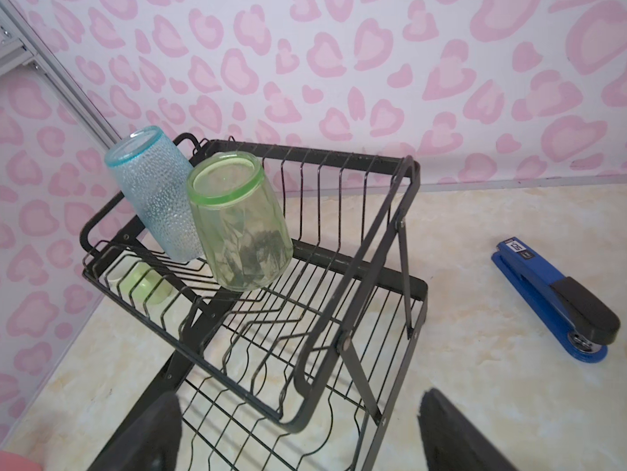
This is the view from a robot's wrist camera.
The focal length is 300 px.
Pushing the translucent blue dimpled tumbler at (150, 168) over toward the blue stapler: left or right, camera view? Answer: right
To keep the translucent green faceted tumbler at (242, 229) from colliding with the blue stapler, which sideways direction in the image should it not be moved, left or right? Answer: right
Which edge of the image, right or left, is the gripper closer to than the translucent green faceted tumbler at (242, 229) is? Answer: right
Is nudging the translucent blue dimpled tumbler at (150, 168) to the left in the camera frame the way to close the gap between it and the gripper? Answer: no
